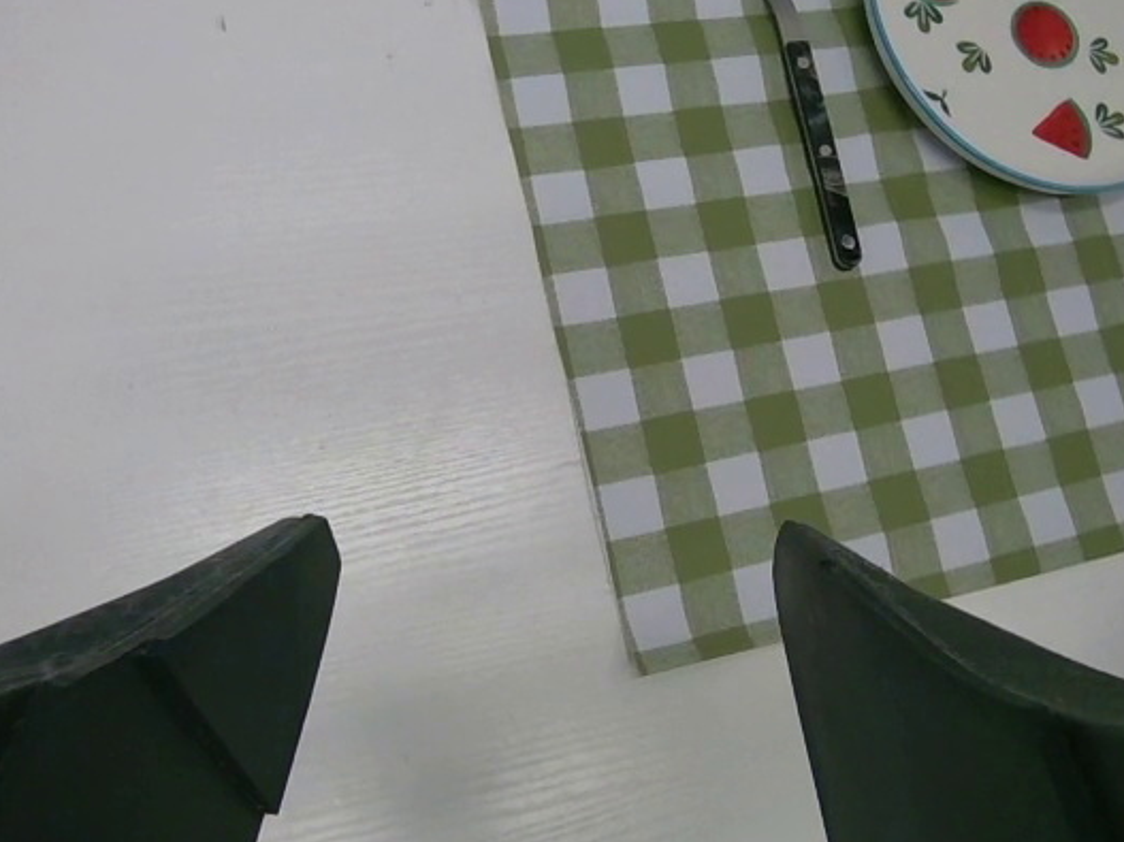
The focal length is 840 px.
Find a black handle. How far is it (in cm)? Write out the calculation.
Location: (815, 128)
Edges: (793, 41), (850, 266)
Apparent size = √((850 − 793)² + (266 − 41)²) = 232 px
Actual size ≈ 11.6 cm
Distance from the camera = focal length × actual size ÷ apparent size = 840 × 11.6 ÷ 232 = 42.0 cm
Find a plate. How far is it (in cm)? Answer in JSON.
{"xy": [1048, 43], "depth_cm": 44.0}
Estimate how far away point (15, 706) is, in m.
0.067
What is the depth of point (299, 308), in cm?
34.8
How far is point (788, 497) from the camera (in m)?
0.373
